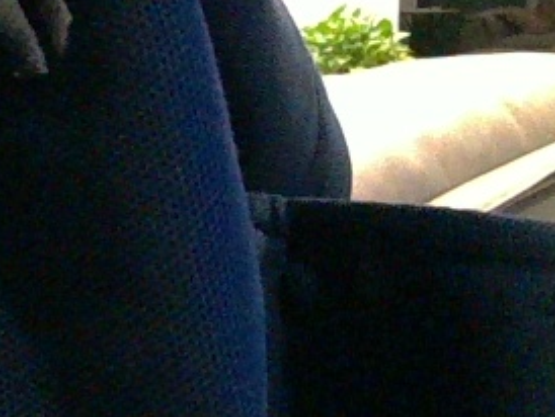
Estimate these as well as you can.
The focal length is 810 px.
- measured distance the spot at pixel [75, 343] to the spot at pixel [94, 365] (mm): 3
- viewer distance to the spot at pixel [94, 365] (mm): 92
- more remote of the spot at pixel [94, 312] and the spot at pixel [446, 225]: spot at pixel [446, 225]
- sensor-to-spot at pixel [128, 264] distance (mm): 91
